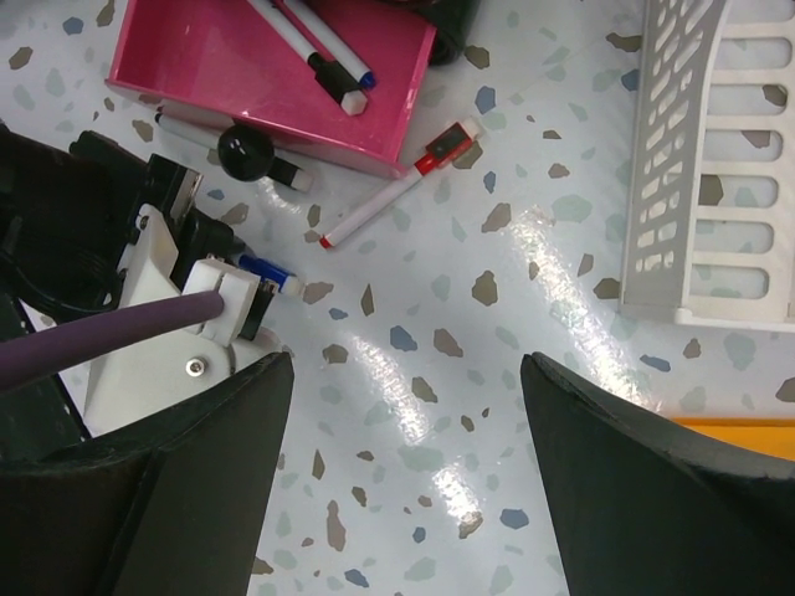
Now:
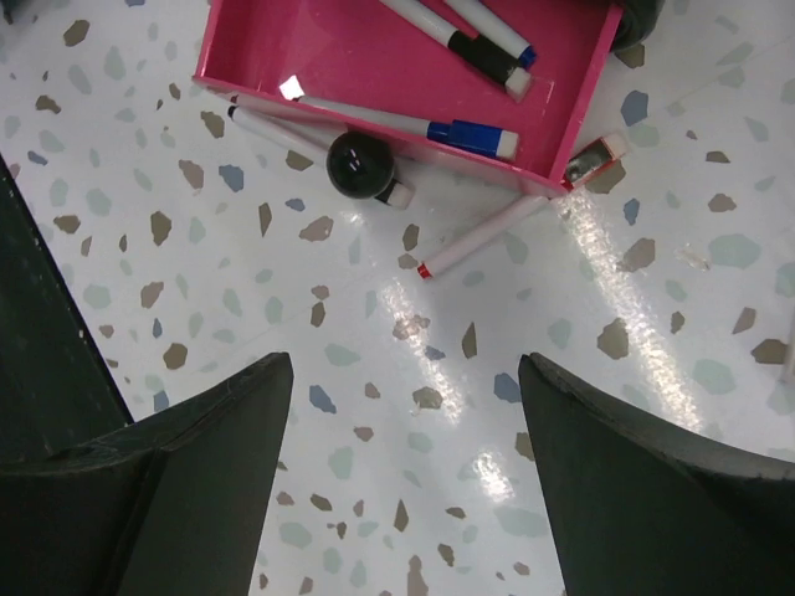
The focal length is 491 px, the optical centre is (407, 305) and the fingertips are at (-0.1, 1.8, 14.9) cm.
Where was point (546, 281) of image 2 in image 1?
[427, 245]
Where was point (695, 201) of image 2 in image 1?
[538, 171]
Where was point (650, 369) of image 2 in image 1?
[516, 311]
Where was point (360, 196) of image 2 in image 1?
[251, 179]
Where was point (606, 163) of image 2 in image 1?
[466, 144]
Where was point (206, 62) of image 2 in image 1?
[118, 68]
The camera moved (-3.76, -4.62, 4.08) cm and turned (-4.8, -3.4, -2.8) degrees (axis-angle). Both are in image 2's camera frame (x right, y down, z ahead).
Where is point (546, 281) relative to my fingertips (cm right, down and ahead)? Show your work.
Same point in image 1: (427, 245)
Lens distortion: small
Without the rotation = (427, 245) rotated by (4.8, 3.4, 2.8) degrees = (461, 204)
Shift in x = 461 - 546 = -85 px
Pixels from centre = 461 - 407 = 54 px
Depth = (focal length × move right - pixels from centre × move ahead) / shift = (491 × (-3.76) - 54 × 4.08) / (-85) = (-1846.16 - 220.32) / (-85) = -2066.48 / (-85) = 24.3 cm
Right of the camera = (x - centre x) × depth / focal length = (546 - 407) × 24.3 / 491 = 6.9 cm
Down from the camera = (y - centre y) × depth / focal length = (281 - 305) × 24.3 / 491 = -1.2 cm
Offset = (right, down, depth) - fingertips = (6.9, -1.2, 24.3) - (-0.1, 1.8, 14.9) = (7.0, -3.0, 9.4) cm
Between the fingers? no
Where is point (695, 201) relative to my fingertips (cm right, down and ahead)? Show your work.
Same point in image 1: (538, 171)
Lens distortion: small
Without the rotation = (538, 171) rotated by (4.8, 3.4, 2.8) degrees = (582, 130)
Shift in x = 582 - 695 = -113 px
Pixels from centre = 582 - 407 = 175 px
Depth = (focal length × move right - pixels from centre × move ahead) / shift = (491 × (-3.76) - 175 × 4.08) / (-113) = (-1846.16 - 714) / (-113) = -2560.16 / (-113) = 22.7 cm
Right of the camera ≈ 13.5 cm
Down from the camera ≈ -4.9 cm
Offset = (right, down, depth) - fingertips = (13.5, -4.9, 22.7) - (-0.1, 1.8, 14.9) = (13.6, -6.7, 7.8) cm
Between the fingers? no
